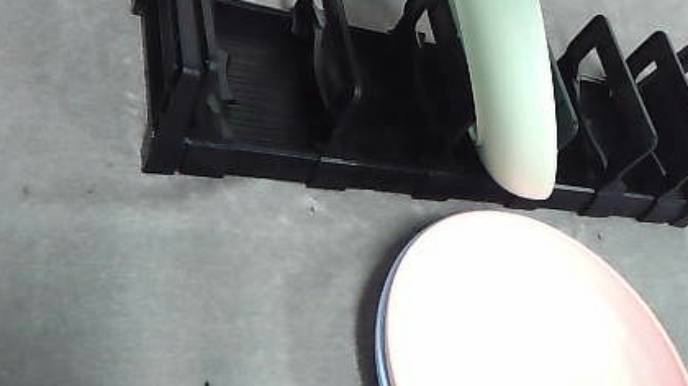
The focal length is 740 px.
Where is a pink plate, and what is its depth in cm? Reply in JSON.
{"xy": [546, 357], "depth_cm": 43.6}
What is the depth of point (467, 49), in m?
0.358
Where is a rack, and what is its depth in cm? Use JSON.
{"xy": [253, 94], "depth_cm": 42.0}
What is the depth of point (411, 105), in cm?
46.5
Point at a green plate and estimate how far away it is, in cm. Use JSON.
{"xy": [497, 46], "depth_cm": 33.7}
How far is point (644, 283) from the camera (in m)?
0.506
